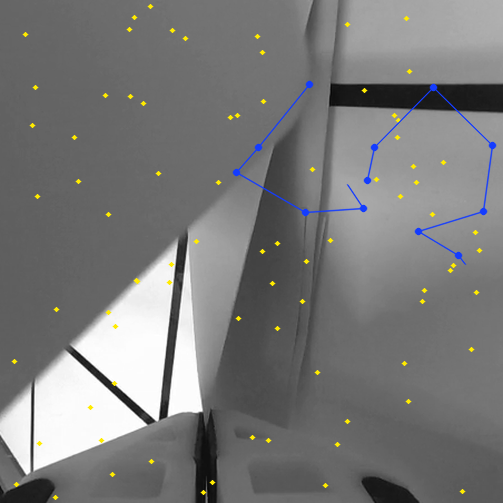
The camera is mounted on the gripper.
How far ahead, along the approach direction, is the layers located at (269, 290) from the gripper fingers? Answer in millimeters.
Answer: 18 mm in the pointing direction.
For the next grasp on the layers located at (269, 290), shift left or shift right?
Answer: Right for the layers located at (269, 290).
